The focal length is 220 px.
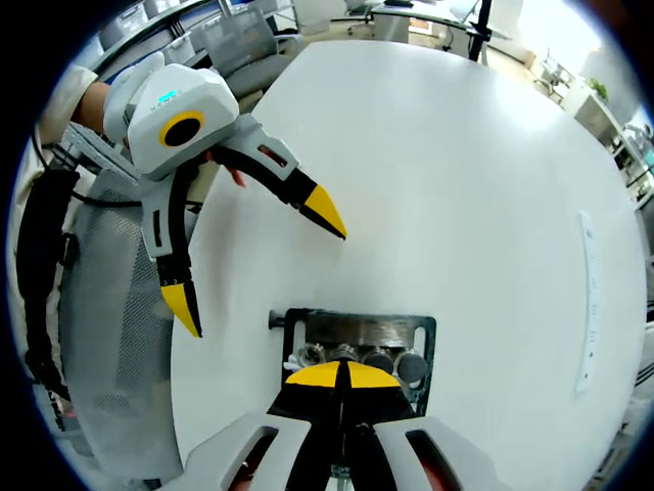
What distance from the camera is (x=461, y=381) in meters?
0.163

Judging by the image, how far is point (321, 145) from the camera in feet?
0.796

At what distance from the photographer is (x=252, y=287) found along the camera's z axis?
0.207 m

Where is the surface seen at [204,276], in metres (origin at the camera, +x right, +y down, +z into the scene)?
(-0.154, 0.020, 0.216)

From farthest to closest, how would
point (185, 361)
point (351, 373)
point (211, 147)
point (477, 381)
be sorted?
1. point (185, 361)
2. point (477, 381)
3. point (211, 147)
4. point (351, 373)

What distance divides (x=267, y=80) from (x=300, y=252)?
4.217 ft

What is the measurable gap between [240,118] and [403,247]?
184mm

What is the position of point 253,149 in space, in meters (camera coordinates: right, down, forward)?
(-0.064, -0.083, 0.141)

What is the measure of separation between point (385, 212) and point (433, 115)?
19.0 cm

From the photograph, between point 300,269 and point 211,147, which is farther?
point 300,269

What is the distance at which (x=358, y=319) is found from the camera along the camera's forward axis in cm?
15.1

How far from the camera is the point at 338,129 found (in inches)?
9.76

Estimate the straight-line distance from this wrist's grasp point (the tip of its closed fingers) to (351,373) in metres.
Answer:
0.035

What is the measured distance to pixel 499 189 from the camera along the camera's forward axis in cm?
20.6

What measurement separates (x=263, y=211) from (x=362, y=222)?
110 millimetres

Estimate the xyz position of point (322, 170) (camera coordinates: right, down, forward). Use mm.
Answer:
(-18, -102, 233)

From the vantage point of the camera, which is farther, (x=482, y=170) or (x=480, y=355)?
(x=482, y=170)

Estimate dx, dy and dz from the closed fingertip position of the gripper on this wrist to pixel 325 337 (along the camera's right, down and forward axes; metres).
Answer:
(-0.013, -0.006, 0.023)

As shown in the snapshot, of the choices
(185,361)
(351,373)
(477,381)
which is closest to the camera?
(351,373)

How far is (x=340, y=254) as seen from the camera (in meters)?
0.206

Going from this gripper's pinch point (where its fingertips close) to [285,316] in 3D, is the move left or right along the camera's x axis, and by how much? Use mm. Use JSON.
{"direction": "left", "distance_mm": 52}

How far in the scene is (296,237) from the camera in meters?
0.215

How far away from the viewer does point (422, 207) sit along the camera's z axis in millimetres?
210

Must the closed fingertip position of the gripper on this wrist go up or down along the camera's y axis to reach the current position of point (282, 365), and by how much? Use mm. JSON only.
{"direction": "down", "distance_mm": 39}

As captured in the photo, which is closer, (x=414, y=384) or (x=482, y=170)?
(x=414, y=384)

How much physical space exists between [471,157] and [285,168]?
233 mm

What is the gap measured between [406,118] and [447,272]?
21.6 centimetres
